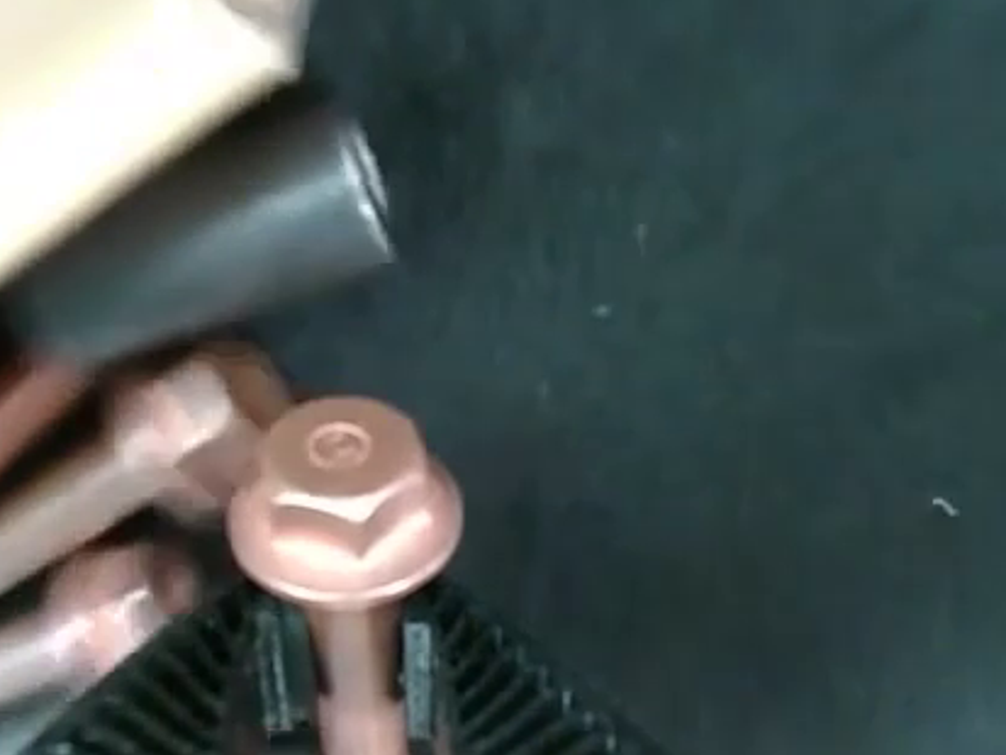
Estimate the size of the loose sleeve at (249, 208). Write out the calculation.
Actual size ≈ 4.2 cm
Edges: (16, 292), (376, 163)
Size in pixels = √((376 - 16)² + (292 - 163)²) = 382 px
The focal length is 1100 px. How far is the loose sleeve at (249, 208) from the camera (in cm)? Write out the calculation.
Depth = focal length × actual size / size in pixels = 1100 × 4.2 / 382 = 12.1 cm
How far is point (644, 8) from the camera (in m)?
0.117
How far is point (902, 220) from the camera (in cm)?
13.0
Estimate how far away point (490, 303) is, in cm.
13.6
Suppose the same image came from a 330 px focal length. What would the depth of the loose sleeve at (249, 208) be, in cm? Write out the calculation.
Depth = focal length × actual size / size in pixels = 330 × 4.2 / 382 = 3.6 cm
